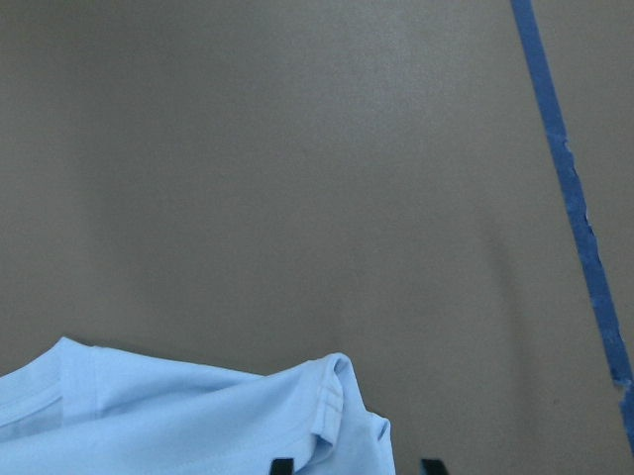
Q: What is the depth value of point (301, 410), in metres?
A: 0.229 m.
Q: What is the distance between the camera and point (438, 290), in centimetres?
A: 23.4 cm.
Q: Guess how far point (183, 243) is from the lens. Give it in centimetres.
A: 24.7 cm.
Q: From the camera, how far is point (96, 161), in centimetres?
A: 25.5 cm.
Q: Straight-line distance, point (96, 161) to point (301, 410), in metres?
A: 0.174 m.
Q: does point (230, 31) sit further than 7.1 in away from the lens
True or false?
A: True.
